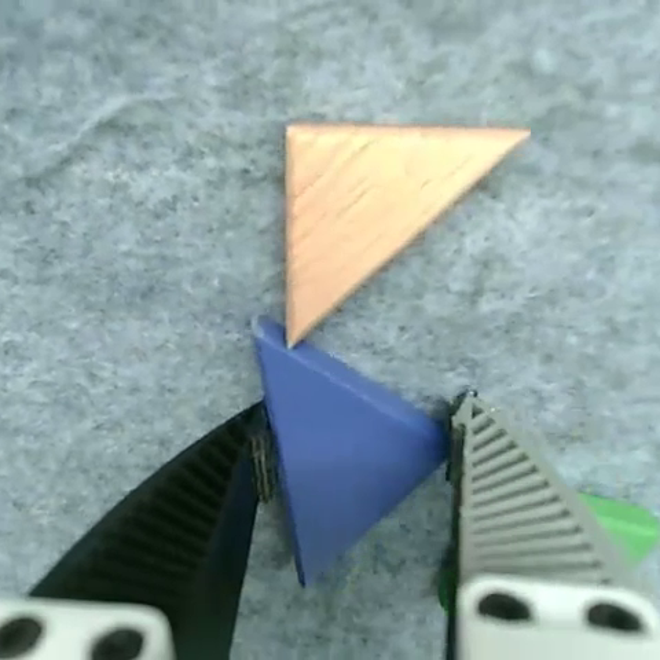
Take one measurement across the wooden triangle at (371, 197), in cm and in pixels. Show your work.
True size ~ 2.3 cm
Opposite edges: (307, 125), (411, 241)
Size in the image = sqrt((411 - 307)**2 + (241 - 125)**2) = 156 px
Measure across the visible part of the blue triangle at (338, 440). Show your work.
True size ~ 3.0 cm
Opposite edges: (278, 452), (435, 423)
Size in the image = sqrt((435 - 278)**2 + (452 - 423)**2) = 160 px
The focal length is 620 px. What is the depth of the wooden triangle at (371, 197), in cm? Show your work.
Depth = focal length * true size / size in the image = 620 * 2.3 / 156 = 9.1 cm
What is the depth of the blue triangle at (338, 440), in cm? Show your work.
Depth = focal length * true size / size in the image = 620 * 3.0 / 160 = 11.6 cm
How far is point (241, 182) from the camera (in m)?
0.098
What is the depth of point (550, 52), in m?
0.088
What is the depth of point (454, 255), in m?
0.103
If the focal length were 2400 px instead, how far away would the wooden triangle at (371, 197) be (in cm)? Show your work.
Depth = focal length * true size / size in the image = 2400 * 2.3 / 156 = 35.4 cm
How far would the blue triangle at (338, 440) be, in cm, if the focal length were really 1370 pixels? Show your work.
Depth = focal length * true size / size in the image = 1370 * 3.0 / 160 = 25.7 cm
